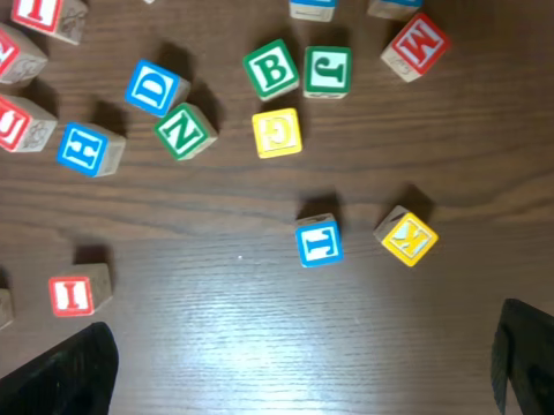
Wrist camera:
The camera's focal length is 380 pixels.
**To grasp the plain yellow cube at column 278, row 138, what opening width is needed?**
3.1 cm

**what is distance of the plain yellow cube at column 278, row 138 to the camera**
Somewhere near 25.8 cm.

